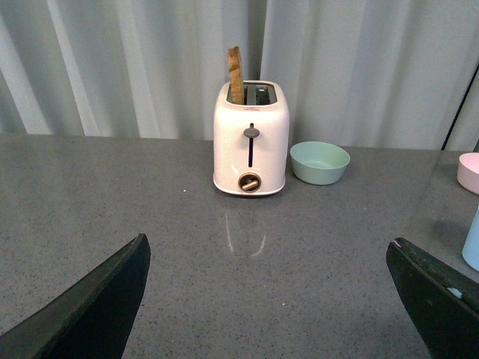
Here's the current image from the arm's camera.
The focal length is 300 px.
Camera distance of the cup at (471, 246)?
0.410 m
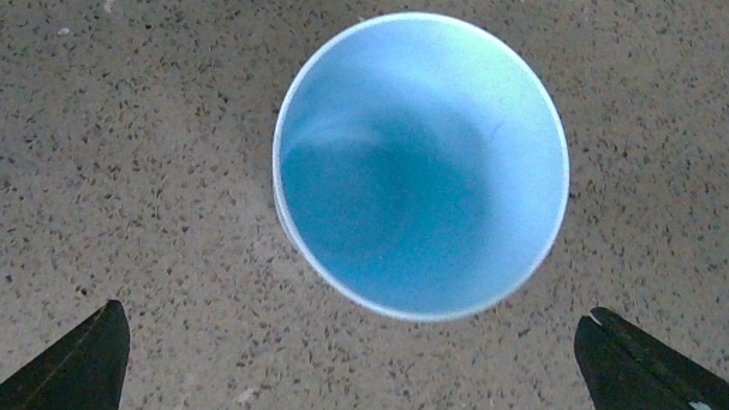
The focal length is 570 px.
Camera distance of the blue cup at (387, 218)?
0.218 m
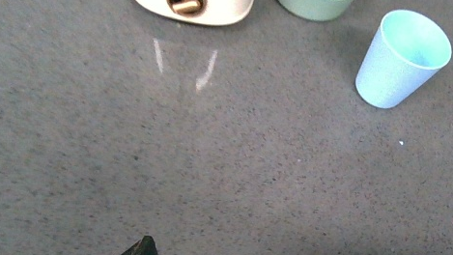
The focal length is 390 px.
Camera distance of the blue cup?
0.419 m
